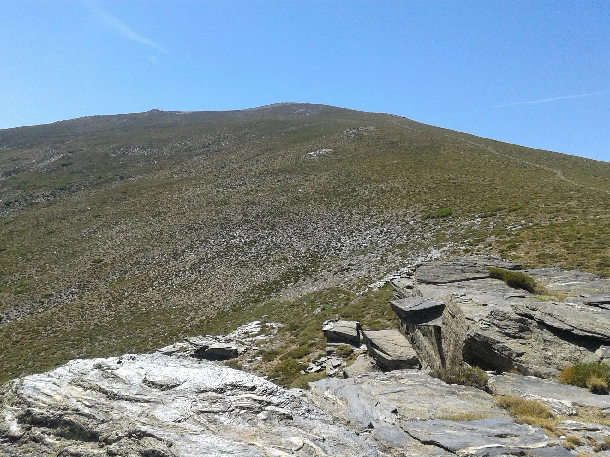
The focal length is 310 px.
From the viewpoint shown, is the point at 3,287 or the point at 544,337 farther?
the point at 3,287

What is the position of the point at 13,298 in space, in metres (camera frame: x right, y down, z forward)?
(-35.36, 8.55, 37.91)

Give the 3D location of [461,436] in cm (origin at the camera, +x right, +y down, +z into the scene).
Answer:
(326, 432, 650)

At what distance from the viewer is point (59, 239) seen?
5175 cm

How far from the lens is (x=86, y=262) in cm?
4491

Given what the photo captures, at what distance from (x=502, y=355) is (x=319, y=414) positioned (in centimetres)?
626

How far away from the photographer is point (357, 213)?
4466cm

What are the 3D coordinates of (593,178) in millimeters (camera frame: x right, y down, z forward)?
(48408, -8469, 52344)

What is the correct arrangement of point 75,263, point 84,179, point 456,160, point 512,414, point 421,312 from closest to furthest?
point 512,414 → point 421,312 → point 75,263 → point 456,160 → point 84,179

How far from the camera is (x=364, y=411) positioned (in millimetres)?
7887

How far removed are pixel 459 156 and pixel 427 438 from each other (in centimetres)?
6488

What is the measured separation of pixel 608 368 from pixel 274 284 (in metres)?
28.1

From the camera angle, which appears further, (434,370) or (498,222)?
(498,222)

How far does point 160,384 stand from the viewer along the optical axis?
8109 mm

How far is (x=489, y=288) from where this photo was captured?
14.4 m

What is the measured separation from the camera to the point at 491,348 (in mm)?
9984

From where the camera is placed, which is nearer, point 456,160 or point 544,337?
point 544,337

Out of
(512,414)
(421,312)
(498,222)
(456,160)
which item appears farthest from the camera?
(456,160)

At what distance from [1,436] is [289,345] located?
49.5 ft

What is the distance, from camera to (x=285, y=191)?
58125mm

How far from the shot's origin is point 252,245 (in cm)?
4288

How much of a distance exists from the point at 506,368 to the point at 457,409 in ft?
10.1

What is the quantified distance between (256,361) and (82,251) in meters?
43.0
